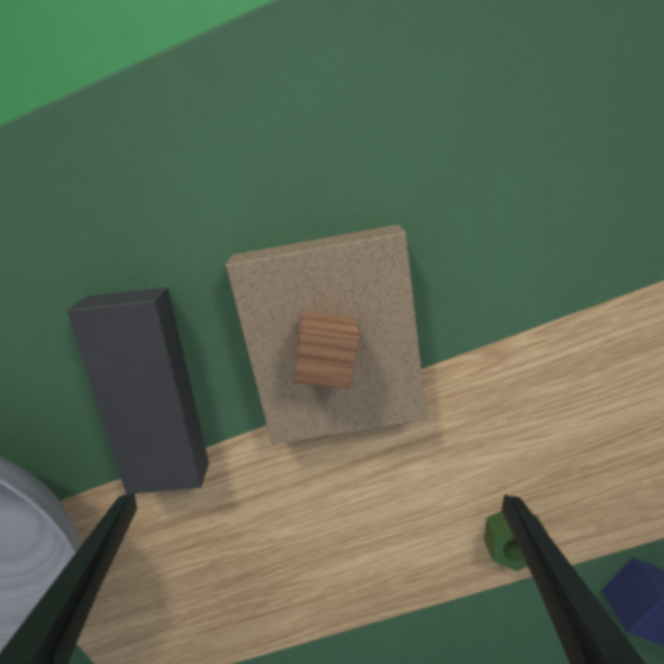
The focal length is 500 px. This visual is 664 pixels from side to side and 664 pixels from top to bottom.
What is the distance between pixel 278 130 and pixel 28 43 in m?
1.108

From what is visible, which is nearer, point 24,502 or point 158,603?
point 24,502

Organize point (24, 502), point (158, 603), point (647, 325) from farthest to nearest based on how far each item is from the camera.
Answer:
point (158, 603) > point (24, 502) > point (647, 325)

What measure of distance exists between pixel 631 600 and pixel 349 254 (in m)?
0.343

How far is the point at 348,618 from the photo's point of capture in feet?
1.362

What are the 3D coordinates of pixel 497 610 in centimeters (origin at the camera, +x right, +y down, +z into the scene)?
(13.7, 23.0, 41.6)

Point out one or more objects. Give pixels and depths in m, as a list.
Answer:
- nut [498,537]: 0.360 m
- block [327,350]: 0.263 m
- cube [652,603]: 0.367 m
- box [342,289]: 0.283 m

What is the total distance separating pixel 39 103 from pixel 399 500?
1182 mm

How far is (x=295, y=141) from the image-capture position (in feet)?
0.913

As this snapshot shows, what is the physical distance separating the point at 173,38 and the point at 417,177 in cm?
101.3

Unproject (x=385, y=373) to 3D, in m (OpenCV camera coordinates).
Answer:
(0.032, 0.025, 0.303)

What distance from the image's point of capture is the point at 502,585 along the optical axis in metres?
0.405

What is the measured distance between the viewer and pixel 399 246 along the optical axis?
27.5 cm

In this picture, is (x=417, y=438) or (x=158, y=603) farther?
(x=158, y=603)

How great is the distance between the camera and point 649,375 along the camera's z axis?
0.338 meters

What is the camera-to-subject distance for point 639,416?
1.146 feet

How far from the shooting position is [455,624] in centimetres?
42.1

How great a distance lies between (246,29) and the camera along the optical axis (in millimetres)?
258
